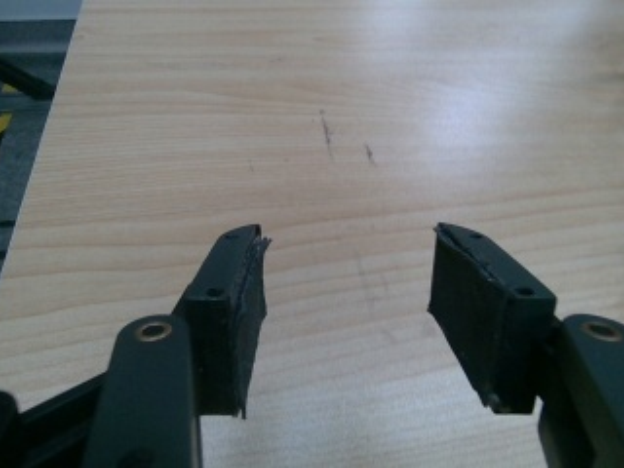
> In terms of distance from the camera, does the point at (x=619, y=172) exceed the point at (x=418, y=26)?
No.
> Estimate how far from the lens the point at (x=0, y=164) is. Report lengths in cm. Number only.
99.8
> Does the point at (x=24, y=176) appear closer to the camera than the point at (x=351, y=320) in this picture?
No.
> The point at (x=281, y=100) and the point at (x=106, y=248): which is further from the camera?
point at (x=281, y=100)
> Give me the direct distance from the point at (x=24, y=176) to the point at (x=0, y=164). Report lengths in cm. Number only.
8.2
